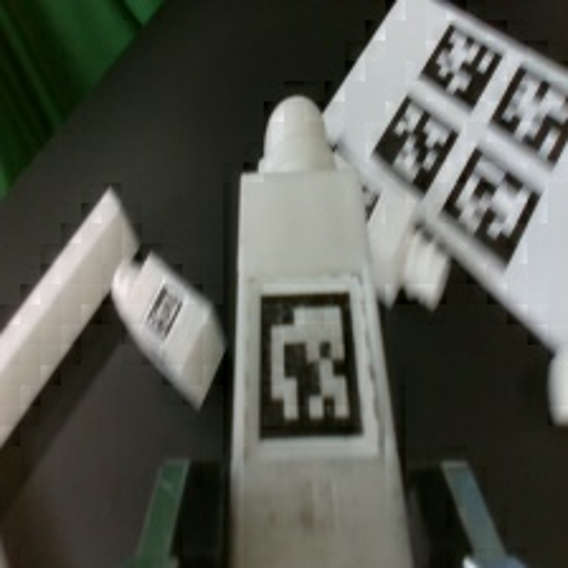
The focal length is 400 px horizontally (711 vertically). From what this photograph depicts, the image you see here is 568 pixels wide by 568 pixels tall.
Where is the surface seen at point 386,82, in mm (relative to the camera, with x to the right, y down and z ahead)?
(83, -94, 338)

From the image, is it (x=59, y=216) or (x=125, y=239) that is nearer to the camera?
(x=125, y=239)

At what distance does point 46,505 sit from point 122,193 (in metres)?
0.159

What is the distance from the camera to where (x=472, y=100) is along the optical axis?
31.1 cm

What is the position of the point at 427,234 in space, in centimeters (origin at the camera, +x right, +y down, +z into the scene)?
(9.7, -1.8, 28.0)

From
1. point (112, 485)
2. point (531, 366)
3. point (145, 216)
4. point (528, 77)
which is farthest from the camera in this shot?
point (145, 216)

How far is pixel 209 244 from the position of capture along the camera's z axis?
0.323 m

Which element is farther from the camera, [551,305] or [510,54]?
[510,54]

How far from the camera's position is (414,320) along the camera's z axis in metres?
0.261

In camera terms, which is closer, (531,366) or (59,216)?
(531,366)

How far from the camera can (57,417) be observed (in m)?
0.300

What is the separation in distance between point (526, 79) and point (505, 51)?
0.074ft

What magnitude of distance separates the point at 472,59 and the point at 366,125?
9.0 centimetres

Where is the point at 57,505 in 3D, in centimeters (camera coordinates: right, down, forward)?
(-15.8, 8.7, 27.5)

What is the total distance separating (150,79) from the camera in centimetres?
41.5

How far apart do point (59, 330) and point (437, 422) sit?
0.905 feet

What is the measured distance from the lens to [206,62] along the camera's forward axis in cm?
40.4

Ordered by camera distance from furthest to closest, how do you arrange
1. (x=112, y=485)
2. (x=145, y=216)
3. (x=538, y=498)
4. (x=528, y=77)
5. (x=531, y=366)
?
(x=145, y=216) → (x=528, y=77) → (x=112, y=485) → (x=531, y=366) → (x=538, y=498)

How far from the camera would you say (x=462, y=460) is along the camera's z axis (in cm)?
22.6

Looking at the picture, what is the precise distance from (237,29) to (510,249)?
28.1 cm

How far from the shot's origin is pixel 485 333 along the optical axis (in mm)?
248

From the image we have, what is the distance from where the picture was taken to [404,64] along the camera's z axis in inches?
13.39

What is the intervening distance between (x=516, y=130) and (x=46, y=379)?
37.0 centimetres
